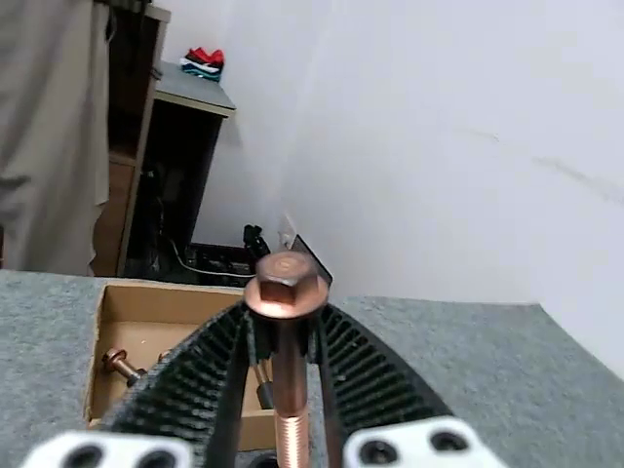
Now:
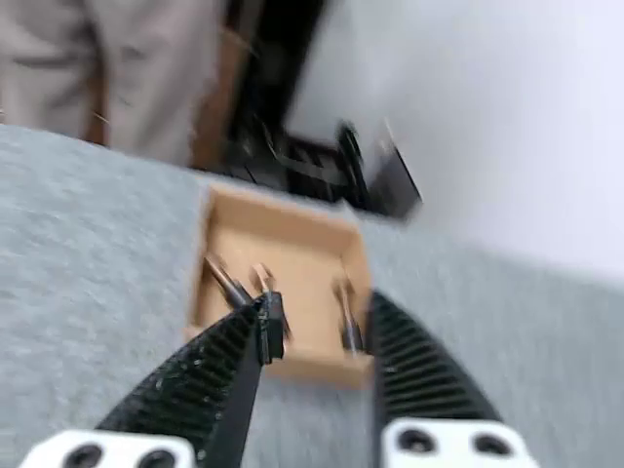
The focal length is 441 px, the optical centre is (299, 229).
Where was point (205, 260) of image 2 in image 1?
[105, 356]
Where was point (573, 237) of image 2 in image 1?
[466, 281]
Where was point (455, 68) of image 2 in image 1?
[335, 160]
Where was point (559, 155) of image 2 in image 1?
[434, 214]
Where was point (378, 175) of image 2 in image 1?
hidden
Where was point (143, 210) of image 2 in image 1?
[32, 321]
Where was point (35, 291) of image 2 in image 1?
out of view
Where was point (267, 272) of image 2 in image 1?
hidden
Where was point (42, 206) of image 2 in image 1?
out of view
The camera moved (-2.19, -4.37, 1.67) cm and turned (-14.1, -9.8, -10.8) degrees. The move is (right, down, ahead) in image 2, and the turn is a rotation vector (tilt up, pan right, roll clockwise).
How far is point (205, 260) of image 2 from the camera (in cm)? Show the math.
In image 1: (105, 356)
Lens distortion: small
Corrected for the turn = (105, 356) rotated by (14.1, 9.8, 10.8) degrees = (185, 212)
Parallax in y = 212 − 260 = -48 px
Pixels from centre = 212 − 229 = -17 px
Depth = (focal length × move down − pixels from centre × move ahead) ÷ parallax = (441 × (-4.37) − (-17) × 1.67) ÷ (-48) = (-1927.17 − (-28.39)) ÷ (-48) = -1898.78 ÷ (-48) = 39.6 cm
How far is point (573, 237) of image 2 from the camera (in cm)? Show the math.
In image 1: (466, 281)
Lens distortion: small
Corrected for the turn = (466, 281) rotated by (14.1, 9.8, 10.8) degrees = (554, 212)
Parallax in y = 212 − 237 = -25 px
Pixels from centre = 212 − 229 = -17 px
Depth = (focal length × move down − pixels from centre × move ahead) ÷ parallax = (441 × (-4.37) − (-17) × 1.67) ÷ (-25) = (-1927.17 − (-28.39)) ÷ (-25) = -1898.78 ÷ (-25) = 76.0 cm
